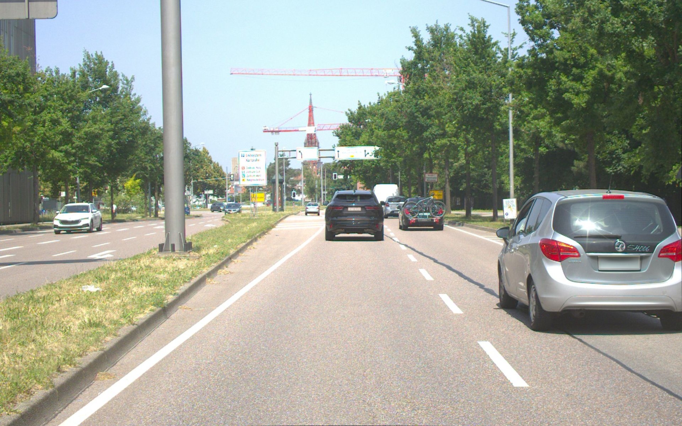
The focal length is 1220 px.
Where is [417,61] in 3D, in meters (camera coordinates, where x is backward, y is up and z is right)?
(-77.39, 9.32, 4.98)

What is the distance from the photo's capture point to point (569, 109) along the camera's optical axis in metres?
37.6

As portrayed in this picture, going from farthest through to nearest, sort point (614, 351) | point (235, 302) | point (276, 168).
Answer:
1. point (276, 168)
2. point (235, 302)
3. point (614, 351)

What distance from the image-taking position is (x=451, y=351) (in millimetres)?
11938

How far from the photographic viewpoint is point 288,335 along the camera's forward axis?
43.2ft

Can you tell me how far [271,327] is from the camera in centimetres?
1399

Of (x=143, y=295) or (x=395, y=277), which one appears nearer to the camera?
(x=143, y=295)

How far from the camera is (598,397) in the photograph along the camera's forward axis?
9.36 metres

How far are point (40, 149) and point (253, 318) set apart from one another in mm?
63816

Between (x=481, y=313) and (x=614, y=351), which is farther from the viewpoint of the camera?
(x=481, y=313)

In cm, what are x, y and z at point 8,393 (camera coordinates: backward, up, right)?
(-797, -120, -216)

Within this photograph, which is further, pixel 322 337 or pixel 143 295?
pixel 143 295

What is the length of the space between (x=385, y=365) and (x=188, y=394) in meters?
2.28

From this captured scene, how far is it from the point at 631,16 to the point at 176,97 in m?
10.0

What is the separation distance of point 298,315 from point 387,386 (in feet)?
18.3

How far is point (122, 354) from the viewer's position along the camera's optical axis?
35.5ft

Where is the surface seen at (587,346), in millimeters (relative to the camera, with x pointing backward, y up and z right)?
(-12389, -1394, 2530)

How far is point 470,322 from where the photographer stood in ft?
47.9

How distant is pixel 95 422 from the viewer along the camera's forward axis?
812 centimetres

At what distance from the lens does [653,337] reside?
43.1ft

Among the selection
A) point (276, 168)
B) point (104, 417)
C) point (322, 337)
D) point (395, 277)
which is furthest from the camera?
point (276, 168)

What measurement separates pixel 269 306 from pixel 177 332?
317 centimetres

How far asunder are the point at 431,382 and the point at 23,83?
50.4m
